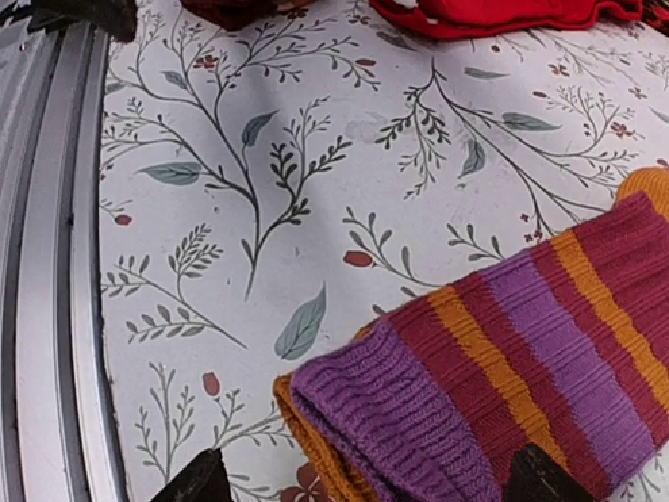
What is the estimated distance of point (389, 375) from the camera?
0.133m

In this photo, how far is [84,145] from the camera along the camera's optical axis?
0.714 ft

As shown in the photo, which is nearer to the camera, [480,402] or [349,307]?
[480,402]

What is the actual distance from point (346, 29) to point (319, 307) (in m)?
0.193

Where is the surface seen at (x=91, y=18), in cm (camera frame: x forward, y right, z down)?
(10.6, -7.0, -6.4)

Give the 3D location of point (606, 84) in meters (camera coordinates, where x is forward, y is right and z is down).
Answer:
(0.235, 0.165, -0.102)

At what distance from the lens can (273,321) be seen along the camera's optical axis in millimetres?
159

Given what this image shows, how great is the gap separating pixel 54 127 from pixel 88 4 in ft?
0.514

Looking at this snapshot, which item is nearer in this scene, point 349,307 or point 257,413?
point 257,413

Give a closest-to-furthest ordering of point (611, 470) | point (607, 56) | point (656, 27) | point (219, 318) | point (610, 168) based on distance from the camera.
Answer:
point (611, 470) → point (219, 318) → point (610, 168) → point (607, 56) → point (656, 27)

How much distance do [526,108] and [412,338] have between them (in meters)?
0.150

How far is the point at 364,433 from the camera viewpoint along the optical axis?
11.4 cm

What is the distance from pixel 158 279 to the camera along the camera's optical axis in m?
0.170

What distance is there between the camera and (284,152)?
20.5 cm

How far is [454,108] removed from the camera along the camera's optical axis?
22.0 centimetres

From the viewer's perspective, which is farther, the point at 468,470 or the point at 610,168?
the point at 610,168

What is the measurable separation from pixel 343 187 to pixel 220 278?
6.3cm

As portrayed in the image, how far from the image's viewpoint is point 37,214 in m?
0.192

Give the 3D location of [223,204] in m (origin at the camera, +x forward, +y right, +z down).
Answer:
(0.189, -0.047, -0.019)

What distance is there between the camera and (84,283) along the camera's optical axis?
0.554 feet

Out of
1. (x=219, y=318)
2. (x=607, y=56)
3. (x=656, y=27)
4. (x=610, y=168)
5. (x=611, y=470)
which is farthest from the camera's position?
(x=656, y=27)

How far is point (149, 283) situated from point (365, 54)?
0.572 feet

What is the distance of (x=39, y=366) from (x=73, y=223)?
68mm
